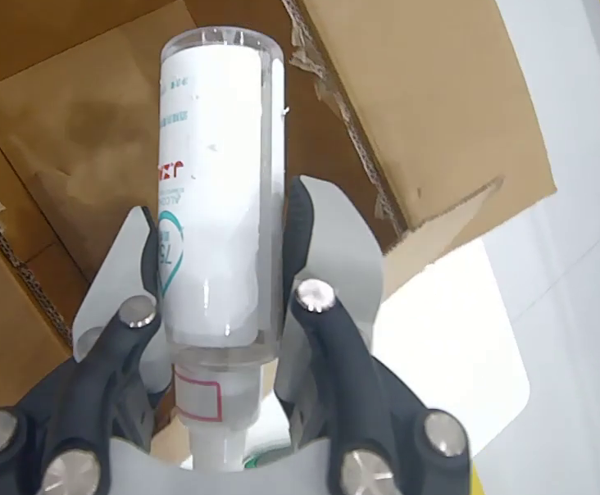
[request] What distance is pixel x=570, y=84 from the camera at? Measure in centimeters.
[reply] Close to 166.2 centimeters.
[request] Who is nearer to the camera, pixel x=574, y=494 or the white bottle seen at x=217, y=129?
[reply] Going with the white bottle seen at x=217, y=129.
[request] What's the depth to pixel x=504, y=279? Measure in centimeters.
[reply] The depth is 156.5 centimeters.
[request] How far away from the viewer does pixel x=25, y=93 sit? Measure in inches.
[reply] Around 11.8 inches.
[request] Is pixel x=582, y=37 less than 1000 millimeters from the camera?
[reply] no
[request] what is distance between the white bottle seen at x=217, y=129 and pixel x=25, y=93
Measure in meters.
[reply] They're about 0.314 meters apart.
